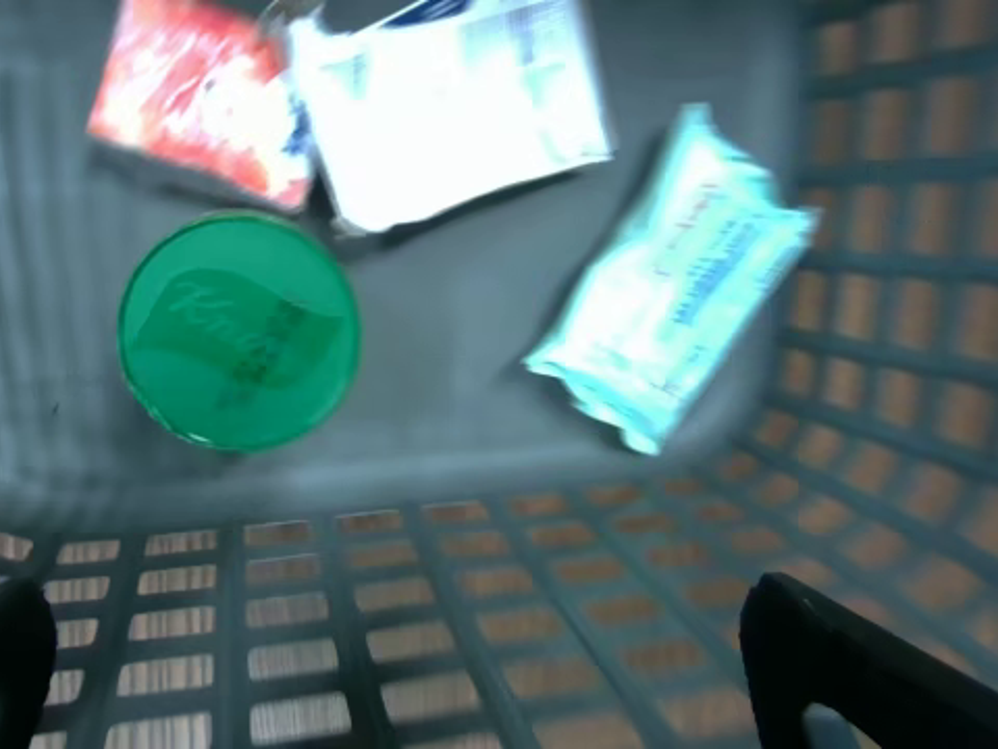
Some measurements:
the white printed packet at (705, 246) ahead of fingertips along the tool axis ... 194 millimeters
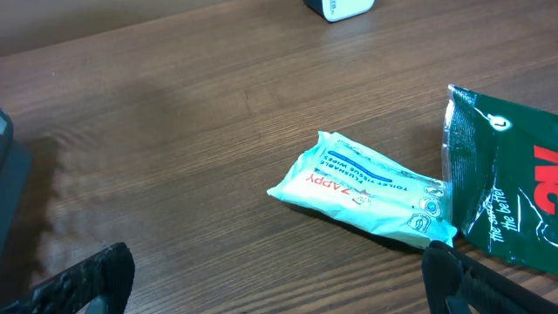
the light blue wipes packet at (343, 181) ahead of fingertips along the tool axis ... 96 millimeters
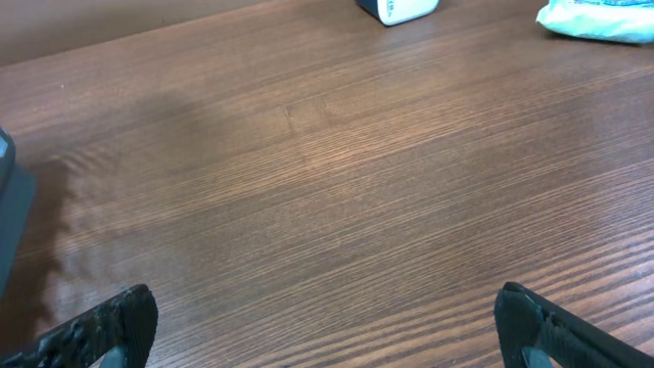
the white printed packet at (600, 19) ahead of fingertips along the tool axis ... 301 millimeters
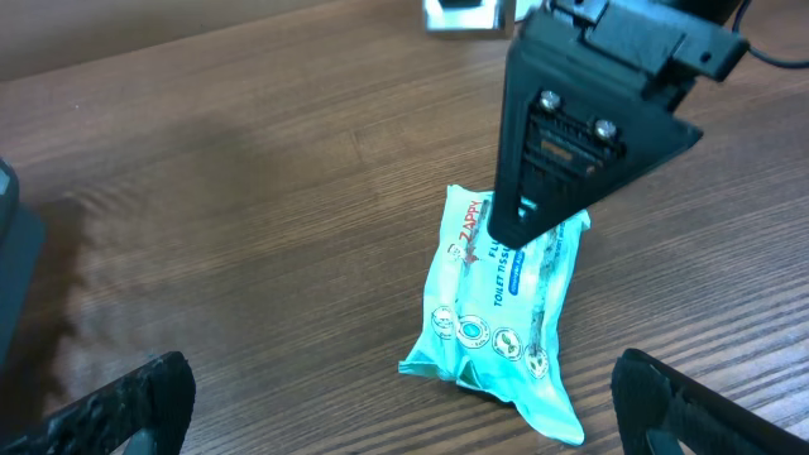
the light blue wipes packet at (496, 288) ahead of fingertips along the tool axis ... 84 millimeters
